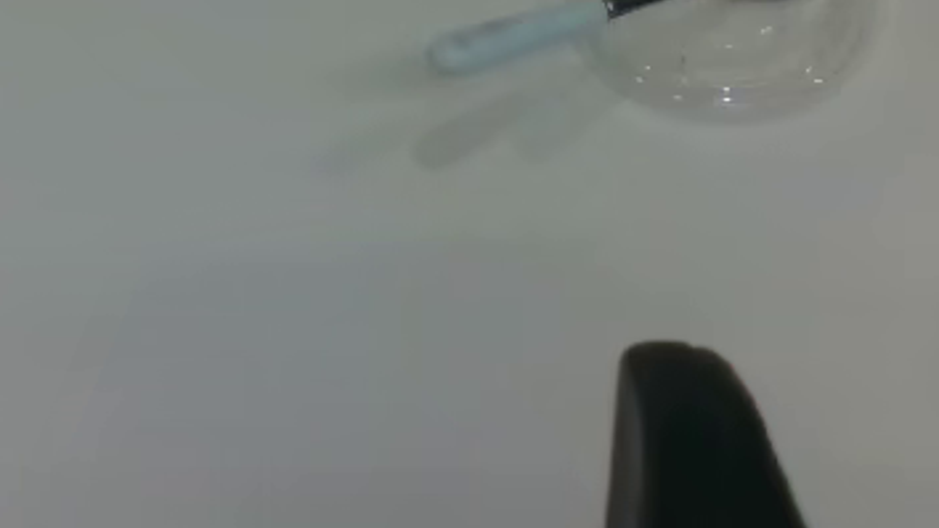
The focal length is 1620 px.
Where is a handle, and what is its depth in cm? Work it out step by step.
Position in the image: (465, 51)
Endpoints: (429, 63), (603, 5)
Span in pixels = sqrt((603 - 429)^2 + (63 - 5)^2) = 183 px
Real span: about 5.7 cm
Depth = focal length * real span / span in pixels = 1620 * 5.7 / 183 = 50.5 cm
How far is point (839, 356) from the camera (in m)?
0.417
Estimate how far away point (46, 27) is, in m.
0.509
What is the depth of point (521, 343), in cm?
42.6
